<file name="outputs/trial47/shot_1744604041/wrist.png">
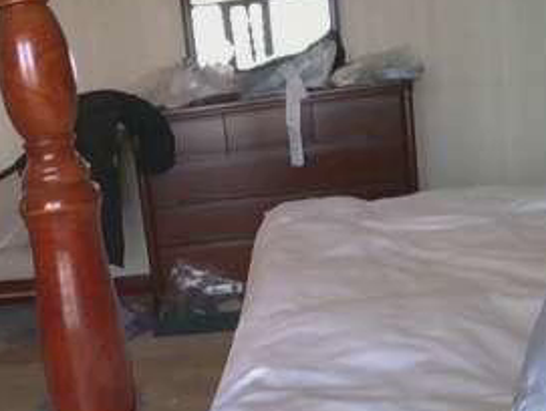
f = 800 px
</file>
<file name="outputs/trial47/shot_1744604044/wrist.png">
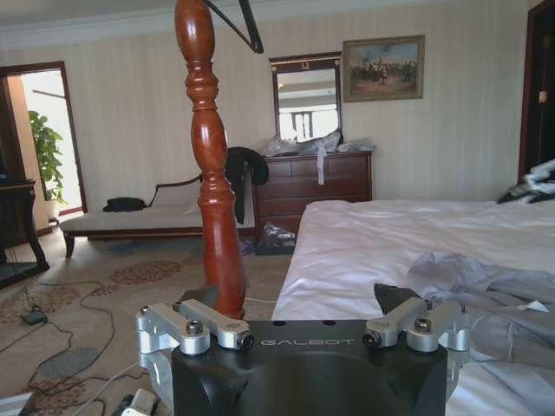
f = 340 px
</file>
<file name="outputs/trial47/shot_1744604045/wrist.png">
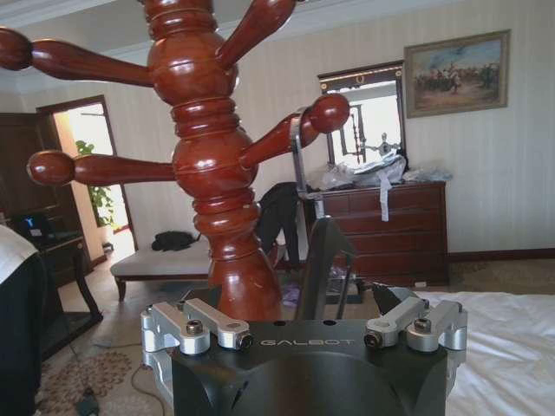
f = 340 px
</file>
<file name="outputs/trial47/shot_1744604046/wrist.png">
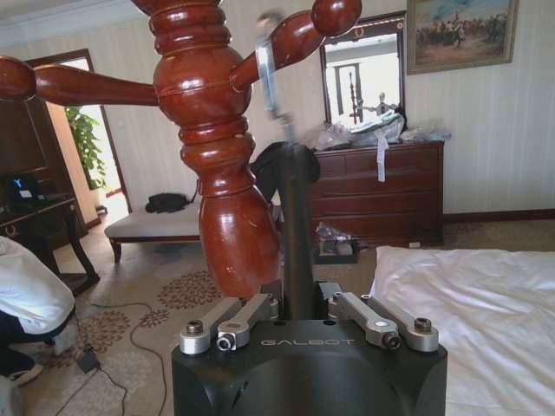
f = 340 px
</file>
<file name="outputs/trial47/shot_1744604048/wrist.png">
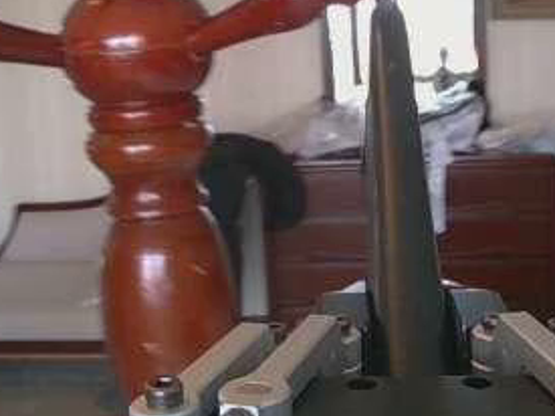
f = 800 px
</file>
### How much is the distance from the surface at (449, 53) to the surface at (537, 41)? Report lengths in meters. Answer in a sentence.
The estimated distance from the surface at (537, 41) to the surface at (449, 53) is 0.40m.

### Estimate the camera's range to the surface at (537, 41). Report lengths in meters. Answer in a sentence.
Along the camera's viewing axis, the surface at (537, 41) is 3.32m out.

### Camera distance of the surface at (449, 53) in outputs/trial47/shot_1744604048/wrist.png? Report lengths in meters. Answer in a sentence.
Relative to the camera, the surface at (449, 53) in outputs/trial47/shot_1744604048/wrist.png sits at a depth of 3.34m.

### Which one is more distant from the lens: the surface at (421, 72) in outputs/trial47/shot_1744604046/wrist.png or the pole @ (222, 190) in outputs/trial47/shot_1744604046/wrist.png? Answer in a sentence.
When the surface at (421, 72) in outputs/trial47/shot_1744604046/wrist.png and the pole @ (222, 190) in outputs/trial47/shot_1744604046/wrist.png are compared by camera distance, the farther is the surface at (421, 72) in outputs/trial47/shot_1744604046/wrist.png.

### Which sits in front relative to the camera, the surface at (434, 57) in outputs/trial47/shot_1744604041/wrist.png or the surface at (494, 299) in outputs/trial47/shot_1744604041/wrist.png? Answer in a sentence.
Comparing the surface at (434, 57) in outputs/trial47/shot_1744604041/wrist.png with the surface at (494, 299) in outputs/trial47/shot_1744604041/wrist.png, the nearer to the camera is the surface at (494, 299) in outputs/trial47/shot_1744604041/wrist.png.

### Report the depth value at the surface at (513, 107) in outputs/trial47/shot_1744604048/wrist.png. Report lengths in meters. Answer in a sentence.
From where the picture was taken, the surface at (513, 107) in outputs/trial47/shot_1744604048/wrist.png is about 3.40m away.

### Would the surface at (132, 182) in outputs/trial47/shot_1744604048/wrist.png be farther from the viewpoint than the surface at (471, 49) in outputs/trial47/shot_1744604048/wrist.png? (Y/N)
N

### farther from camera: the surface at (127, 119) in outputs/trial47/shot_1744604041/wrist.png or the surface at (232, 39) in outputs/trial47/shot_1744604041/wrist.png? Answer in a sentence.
Seen from the camera, of the surface at (127, 119) in outputs/trial47/shot_1744604041/wrist.png and the surface at (232, 39) in outputs/trial47/shot_1744604041/wrist.png the further one is the surface at (232, 39) in outputs/trial47/shot_1744604041/wrist.png.

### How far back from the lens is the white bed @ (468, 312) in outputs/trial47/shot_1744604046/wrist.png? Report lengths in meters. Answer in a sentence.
The white bed @ (468, 312) in outputs/trial47/shot_1744604046/wrist.png sits 1.09m from the camera.

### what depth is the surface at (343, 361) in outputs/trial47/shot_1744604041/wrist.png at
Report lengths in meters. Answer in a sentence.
From where the picture was taken, the surface at (343, 361) in outputs/trial47/shot_1744604041/wrist.png is about 0.83m away.

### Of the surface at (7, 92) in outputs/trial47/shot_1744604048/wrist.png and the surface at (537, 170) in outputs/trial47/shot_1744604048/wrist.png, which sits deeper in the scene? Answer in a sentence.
Of the surface at (7, 92) in outputs/trial47/shot_1744604048/wrist.png and the surface at (537, 170) in outputs/trial47/shot_1744604048/wrist.png, the one farther from the camera is the surface at (7, 92) in outputs/trial47/shot_1744604048/wrist.png.

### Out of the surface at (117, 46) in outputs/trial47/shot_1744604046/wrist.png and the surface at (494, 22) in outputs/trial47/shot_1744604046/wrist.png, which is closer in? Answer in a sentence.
Of the surface at (494, 22) in outputs/trial47/shot_1744604046/wrist.png and the surface at (117, 46) in outputs/trial47/shot_1744604046/wrist.png, the one nearer the lens is the surface at (494, 22) in outputs/trial47/shot_1744604046/wrist.png.

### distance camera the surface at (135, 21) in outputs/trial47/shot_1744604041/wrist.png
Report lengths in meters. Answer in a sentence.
Looking through the camera, the surface at (135, 21) in outputs/trial47/shot_1744604041/wrist.png is about 3.79m away.

